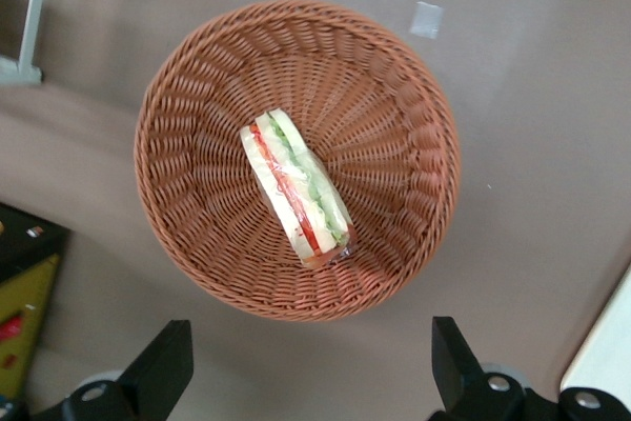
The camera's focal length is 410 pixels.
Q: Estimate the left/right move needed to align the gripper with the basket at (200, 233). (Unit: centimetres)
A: left by 12.7 cm
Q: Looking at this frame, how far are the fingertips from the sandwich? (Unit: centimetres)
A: ~17.6 cm
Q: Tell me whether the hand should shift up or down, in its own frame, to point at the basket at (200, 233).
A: down
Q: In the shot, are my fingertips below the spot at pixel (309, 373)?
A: no
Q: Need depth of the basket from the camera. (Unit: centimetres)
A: ~41.1 cm
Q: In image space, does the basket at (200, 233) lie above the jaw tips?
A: yes
